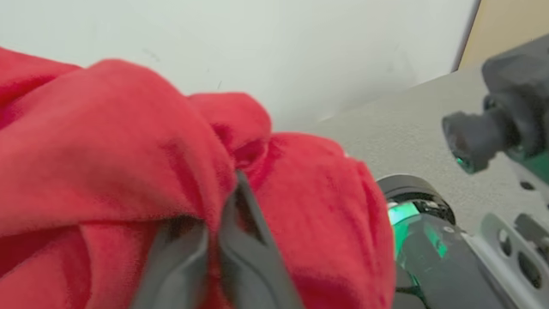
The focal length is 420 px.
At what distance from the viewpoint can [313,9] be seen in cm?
98.8

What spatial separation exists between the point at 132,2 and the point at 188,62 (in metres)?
0.162

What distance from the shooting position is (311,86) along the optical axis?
110.6cm

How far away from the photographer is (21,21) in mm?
517

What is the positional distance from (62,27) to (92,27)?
0.047 m

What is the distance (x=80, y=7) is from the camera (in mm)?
573

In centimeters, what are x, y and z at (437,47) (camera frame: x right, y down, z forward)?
(55.9, -37.4, 155.7)

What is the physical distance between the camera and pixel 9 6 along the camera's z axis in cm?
49.9

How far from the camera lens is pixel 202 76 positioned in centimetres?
80.9

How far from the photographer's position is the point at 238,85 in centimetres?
89.4

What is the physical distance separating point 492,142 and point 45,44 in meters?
0.591

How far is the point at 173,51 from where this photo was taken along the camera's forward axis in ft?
2.401

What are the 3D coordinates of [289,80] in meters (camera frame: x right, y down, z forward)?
(0.035, -0.180, 1.028)

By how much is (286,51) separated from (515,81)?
2.874 feet

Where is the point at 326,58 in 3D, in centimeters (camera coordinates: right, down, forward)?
(13.1, -24.6, 110.6)

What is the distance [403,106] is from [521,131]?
79.6 centimetres

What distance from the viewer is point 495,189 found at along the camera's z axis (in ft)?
2.029

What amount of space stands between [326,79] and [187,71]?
0.474 meters
